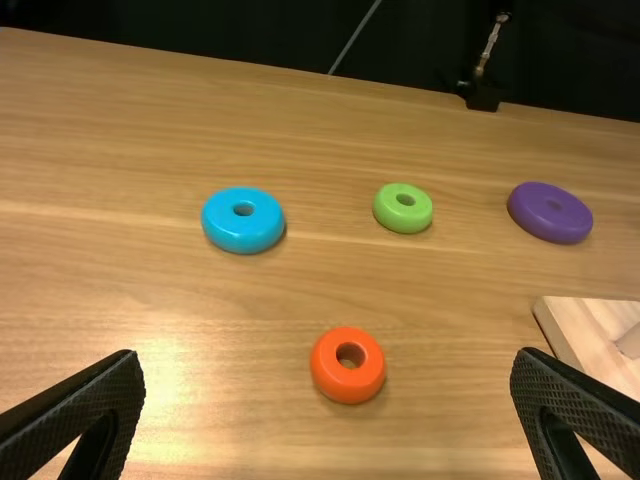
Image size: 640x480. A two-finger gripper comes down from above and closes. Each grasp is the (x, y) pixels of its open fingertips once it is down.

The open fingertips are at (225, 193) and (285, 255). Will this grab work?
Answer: Yes

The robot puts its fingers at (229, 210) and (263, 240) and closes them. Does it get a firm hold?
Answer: No

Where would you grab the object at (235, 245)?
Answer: [[187, 224], [296, 228]]

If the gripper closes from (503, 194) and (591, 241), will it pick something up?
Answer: Yes

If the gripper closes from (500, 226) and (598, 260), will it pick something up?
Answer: No

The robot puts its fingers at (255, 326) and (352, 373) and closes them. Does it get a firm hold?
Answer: No

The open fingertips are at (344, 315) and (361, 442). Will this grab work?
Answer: Yes

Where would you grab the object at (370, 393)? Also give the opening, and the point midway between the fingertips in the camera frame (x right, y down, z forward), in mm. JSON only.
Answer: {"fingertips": [[294, 348], [398, 394]], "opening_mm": 65, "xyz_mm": [13, 77, 226]}

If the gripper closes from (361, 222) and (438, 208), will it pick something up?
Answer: Yes

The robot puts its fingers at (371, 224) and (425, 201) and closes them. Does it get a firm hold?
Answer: Yes

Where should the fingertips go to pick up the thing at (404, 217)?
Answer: [[361, 199], [441, 228]]

